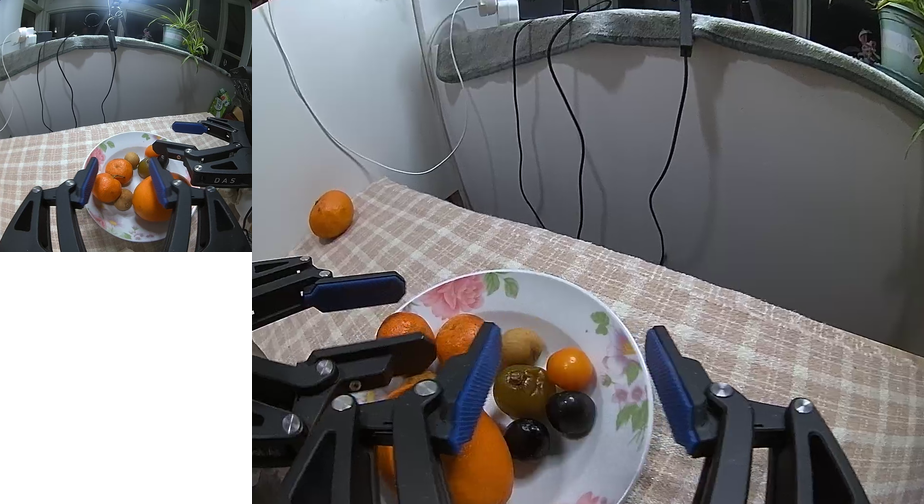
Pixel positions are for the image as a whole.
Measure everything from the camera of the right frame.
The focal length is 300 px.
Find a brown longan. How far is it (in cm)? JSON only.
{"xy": [521, 344], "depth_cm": 16.1}
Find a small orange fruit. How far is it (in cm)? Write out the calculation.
Location: (570, 368)
Opposite edges: (546, 369), (594, 369)
Size in the image = 594 − 546 = 48 px
Physical size ≈ 2.4 cm
Distance from the camera = focal length × physical size ÷ size in the image = 300 × 2.4 ÷ 48 = 15.0 cm
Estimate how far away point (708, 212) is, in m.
0.36
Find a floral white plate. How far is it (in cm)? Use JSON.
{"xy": [618, 438], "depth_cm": 11.9}
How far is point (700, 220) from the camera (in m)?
0.37
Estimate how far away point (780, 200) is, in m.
0.29
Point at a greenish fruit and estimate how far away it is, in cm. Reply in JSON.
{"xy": [523, 389], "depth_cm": 13.5}
